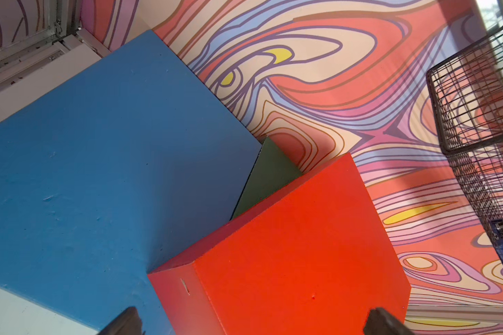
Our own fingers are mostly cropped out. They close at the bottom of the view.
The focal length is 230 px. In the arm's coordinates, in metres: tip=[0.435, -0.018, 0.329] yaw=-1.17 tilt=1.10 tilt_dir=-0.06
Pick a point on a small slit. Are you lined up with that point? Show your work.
Small slit: pixel (184, 285)
Where the gripper would land if lowered straight down: (121, 314)
Offset right in the image ≈ 0.022 m
Offset up in the image ≈ 0.020 m
Image right, in the arm's axes = (cos(yaw), sin(yaw)) = (cos(-1.17), sin(-1.17)) = (0.390, -0.921)
Image up, in the arm's axes = (-sin(yaw), cos(yaw)) = (0.921, 0.390)
Move = offset right × image right + offset up × image up = 0.022 × (0.390, -0.921) + 0.020 × (0.921, 0.390) = (0.027, -0.012) m
Goal = tip + move = (0.435, -0.018) + (0.027, -0.012) = (0.462, -0.030) m
Distance to move = √(0.027² + (-0.012)²) = 0.030 m
Lined up (within 0.02 m)? 0.030 ≥ 0.02, so no
